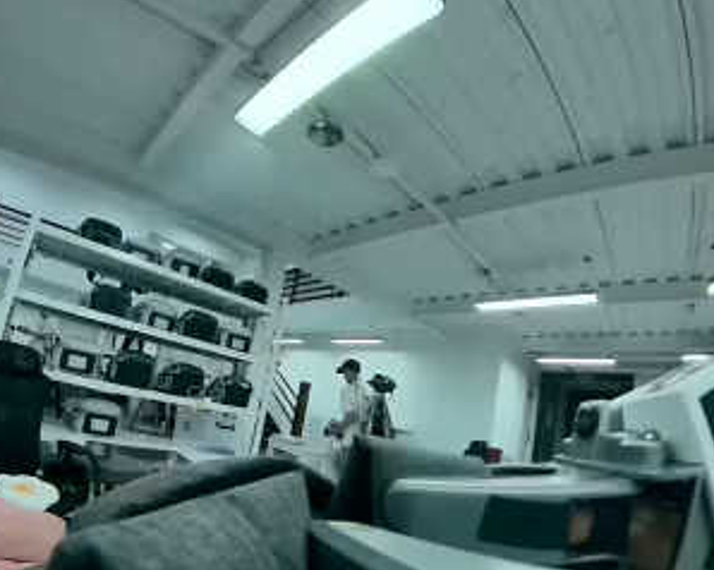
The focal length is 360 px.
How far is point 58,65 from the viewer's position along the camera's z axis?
1761mm

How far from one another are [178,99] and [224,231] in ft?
4.812

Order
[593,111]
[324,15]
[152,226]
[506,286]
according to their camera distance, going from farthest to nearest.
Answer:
[152,226] > [506,286] > [593,111] > [324,15]

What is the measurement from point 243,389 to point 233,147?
6.224 ft

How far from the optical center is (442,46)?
1.732 m

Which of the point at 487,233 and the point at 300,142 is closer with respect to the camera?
the point at 300,142

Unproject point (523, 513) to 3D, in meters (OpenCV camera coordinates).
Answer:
(0.071, 0.089, 0.125)

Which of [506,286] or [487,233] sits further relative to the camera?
[506,286]

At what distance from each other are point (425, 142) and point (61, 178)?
7847 millimetres

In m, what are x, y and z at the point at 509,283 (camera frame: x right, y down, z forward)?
(1.809, -0.043, 4.283)

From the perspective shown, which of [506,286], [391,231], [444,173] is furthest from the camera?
[506,286]

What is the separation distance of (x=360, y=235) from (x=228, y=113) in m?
1.674

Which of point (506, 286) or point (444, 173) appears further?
point (506, 286)

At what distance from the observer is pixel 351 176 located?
2.868 m

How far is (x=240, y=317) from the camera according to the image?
10.717ft

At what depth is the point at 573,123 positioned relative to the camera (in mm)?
2024

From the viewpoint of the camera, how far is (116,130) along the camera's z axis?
242.1 cm

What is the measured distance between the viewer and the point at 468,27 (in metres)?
1.607

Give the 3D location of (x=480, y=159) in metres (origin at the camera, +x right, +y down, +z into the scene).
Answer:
(0.855, -0.872, 2.487)

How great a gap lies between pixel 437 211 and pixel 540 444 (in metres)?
5.281

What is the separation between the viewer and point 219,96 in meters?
2.159

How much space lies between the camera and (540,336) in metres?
5.783

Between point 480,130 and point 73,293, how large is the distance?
25.326 ft
